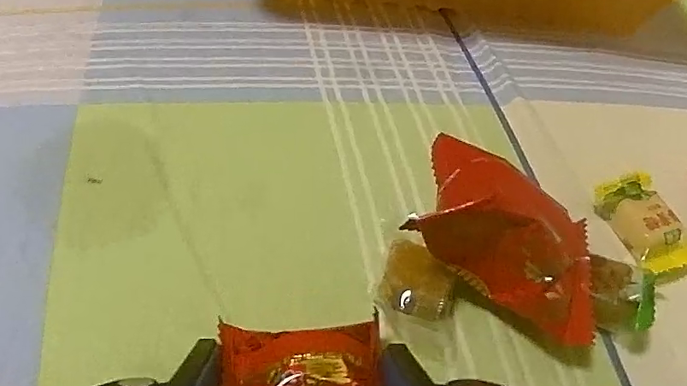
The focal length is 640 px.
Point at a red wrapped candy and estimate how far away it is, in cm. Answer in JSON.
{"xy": [296, 374], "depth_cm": 15.8}
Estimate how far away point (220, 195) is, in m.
0.220
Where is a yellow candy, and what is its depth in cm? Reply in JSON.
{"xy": [646, 224], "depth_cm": 21.3}
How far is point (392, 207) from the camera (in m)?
0.224
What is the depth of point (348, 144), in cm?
24.4
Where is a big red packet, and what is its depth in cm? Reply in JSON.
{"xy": [510, 241], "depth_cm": 17.4}
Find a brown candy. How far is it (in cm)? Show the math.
Position in the image: (416, 289)
Endpoints: (383, 269), (455, 288)
Size in pixels = sqrt((455 - 383)**2 + (288 - 269)**2) = 74 px
Actual size ~ 2.2 cm
Distance from the camera = focal length * actual size / size in pixels = 640 * 2.2 / 74 = 19.0 cm
